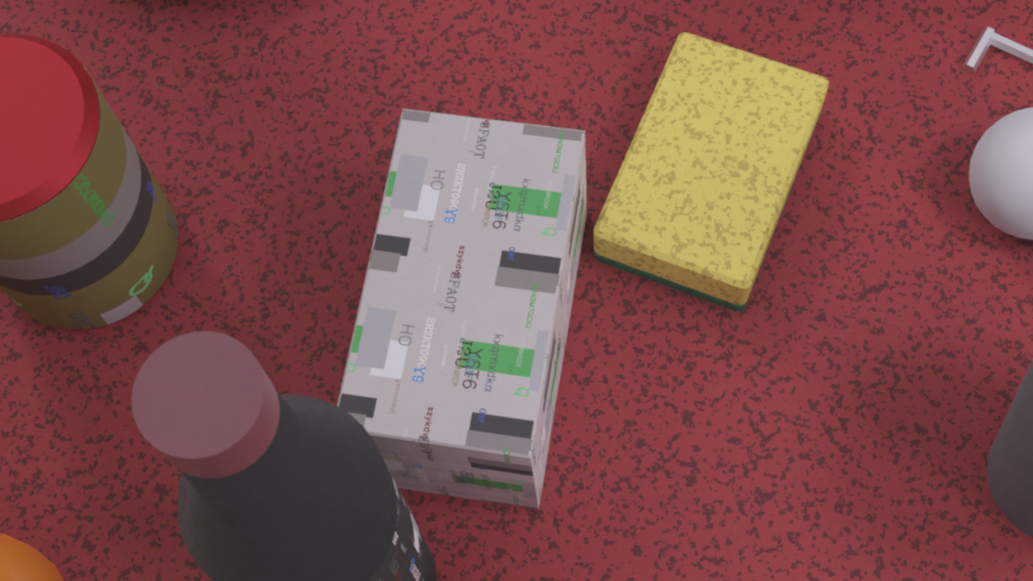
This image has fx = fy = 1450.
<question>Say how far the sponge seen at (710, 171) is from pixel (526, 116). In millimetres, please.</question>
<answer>88</answer>
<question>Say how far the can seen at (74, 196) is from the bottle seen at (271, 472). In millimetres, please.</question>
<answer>189</answer>
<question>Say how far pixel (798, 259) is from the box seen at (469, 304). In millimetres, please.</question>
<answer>152</answer>
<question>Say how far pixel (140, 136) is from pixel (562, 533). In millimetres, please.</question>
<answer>247</answer>
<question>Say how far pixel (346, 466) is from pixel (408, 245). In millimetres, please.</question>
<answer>135</answer>
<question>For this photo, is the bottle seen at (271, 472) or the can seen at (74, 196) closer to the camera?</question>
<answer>bottle</answer>
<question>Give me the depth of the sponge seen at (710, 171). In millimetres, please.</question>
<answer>564</answer>
